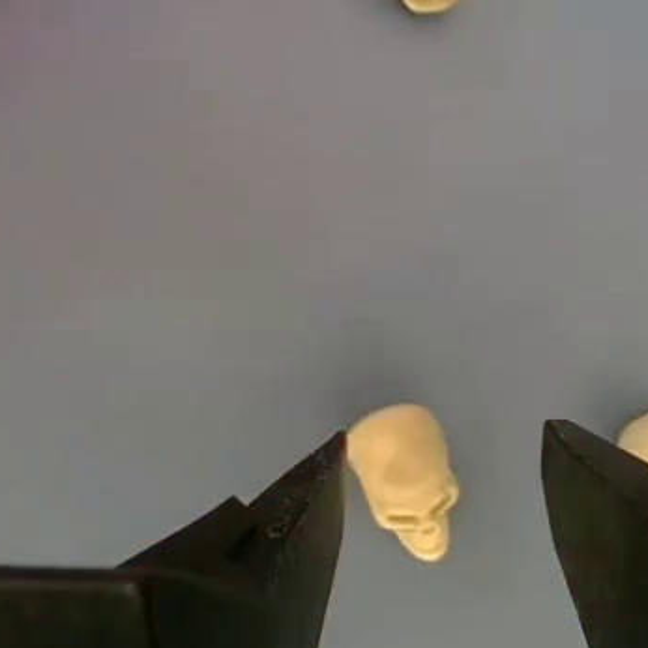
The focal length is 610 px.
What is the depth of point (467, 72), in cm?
13.1
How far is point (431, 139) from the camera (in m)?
0.132
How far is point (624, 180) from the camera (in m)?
0.138
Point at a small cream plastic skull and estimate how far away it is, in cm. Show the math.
Pixel: (396, 439)
Edge pixels: (369, 503), (449, 466)
Apparent span = sqrt((449 - 369)**2 + (503 - 466)**2) = 88 px
Actual span ~ 1.7 cm
Distance from the camera = focal length * actual span / apparent span = 610 * 1.7 / 88 = 11.8 cm
